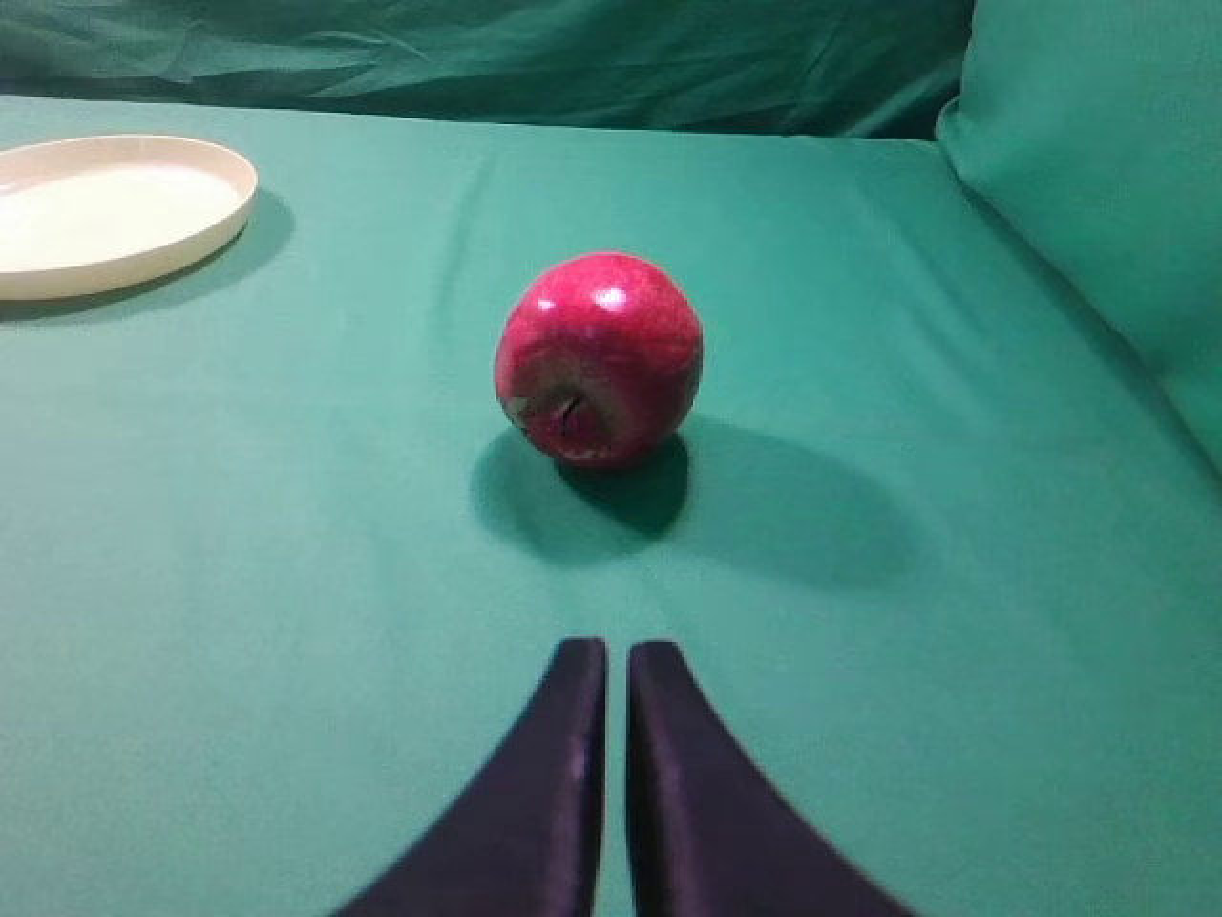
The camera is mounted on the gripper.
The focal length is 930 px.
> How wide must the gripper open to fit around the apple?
~0.077 m
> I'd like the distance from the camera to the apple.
~0.318 m
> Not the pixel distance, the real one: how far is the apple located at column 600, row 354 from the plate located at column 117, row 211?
~0.370 m
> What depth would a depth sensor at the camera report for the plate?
~0.540 m
